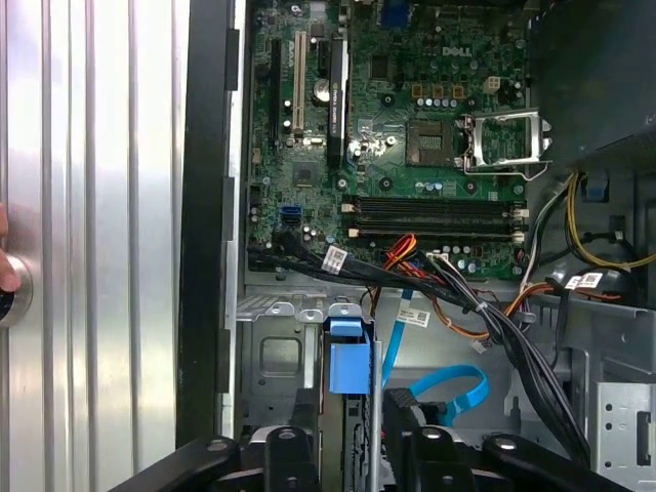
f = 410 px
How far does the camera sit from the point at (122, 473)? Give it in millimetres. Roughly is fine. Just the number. 368
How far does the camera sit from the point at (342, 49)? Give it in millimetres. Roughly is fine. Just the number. 290
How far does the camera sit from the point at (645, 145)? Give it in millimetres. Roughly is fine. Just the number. 266
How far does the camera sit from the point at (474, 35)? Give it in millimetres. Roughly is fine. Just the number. 362
